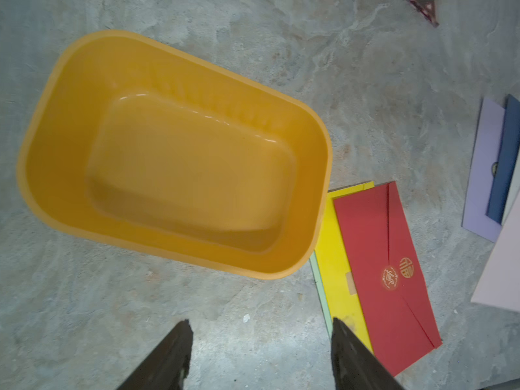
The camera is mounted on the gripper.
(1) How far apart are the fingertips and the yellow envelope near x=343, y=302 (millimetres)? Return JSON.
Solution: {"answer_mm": 211}
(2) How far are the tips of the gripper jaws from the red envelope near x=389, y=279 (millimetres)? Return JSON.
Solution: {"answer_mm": 259}
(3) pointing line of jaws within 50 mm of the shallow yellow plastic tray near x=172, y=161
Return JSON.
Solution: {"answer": false}
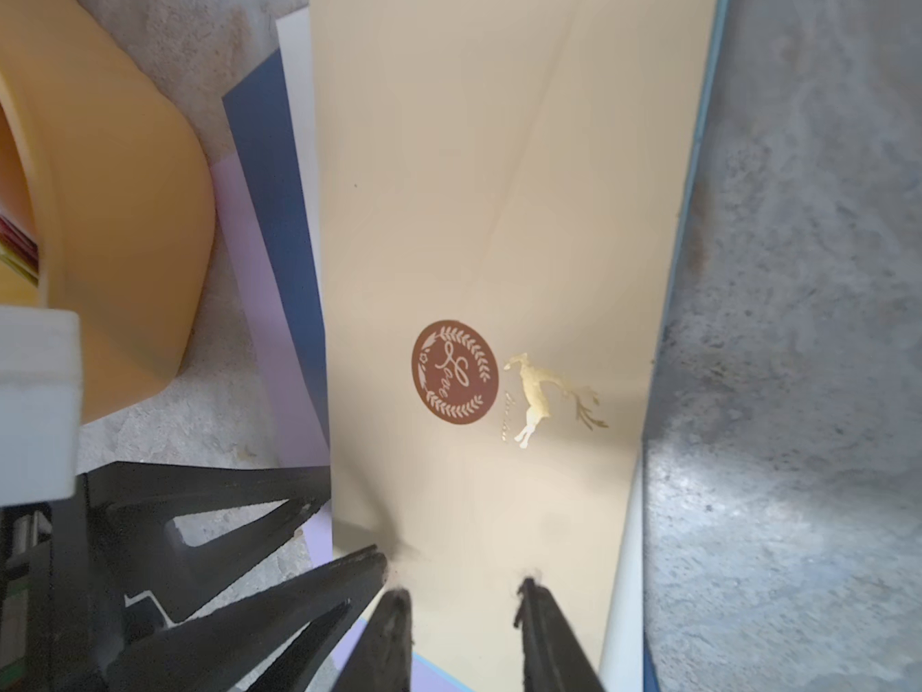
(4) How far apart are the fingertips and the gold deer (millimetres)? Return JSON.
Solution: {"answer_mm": 61}
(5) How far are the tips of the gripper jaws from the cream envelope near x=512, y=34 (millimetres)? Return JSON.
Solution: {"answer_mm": 124}
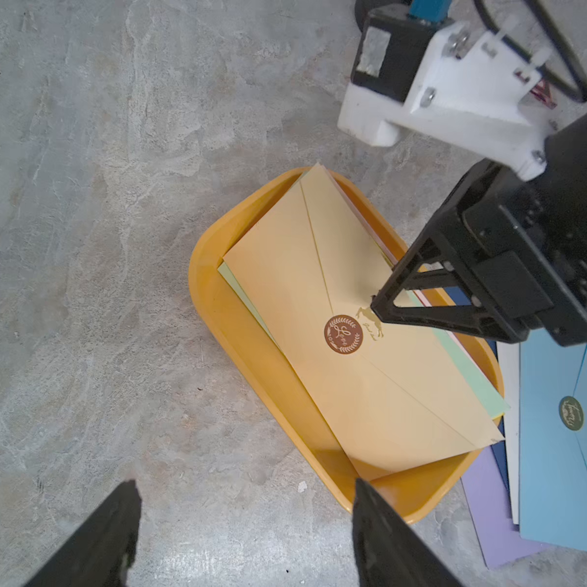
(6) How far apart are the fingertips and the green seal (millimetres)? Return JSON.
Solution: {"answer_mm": 394}
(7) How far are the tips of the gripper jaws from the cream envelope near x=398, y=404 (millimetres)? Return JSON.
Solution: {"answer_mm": 205}
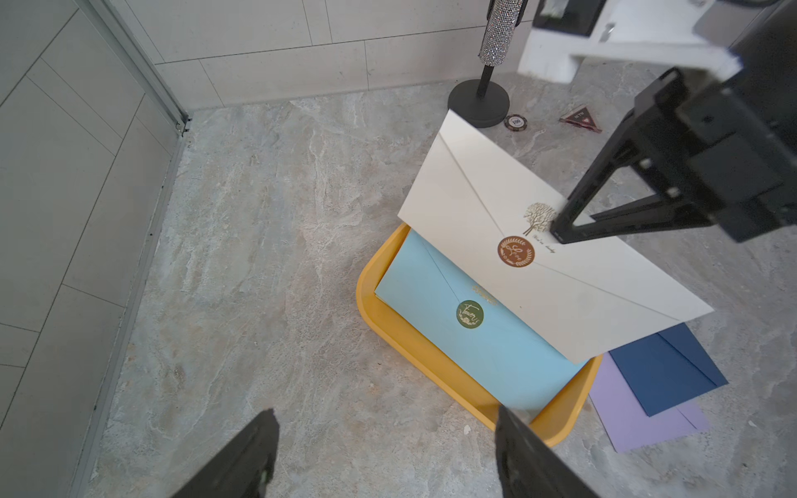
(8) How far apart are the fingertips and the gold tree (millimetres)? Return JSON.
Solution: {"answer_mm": 198}
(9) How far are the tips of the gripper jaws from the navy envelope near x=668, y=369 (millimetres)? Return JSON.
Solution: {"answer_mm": 395}
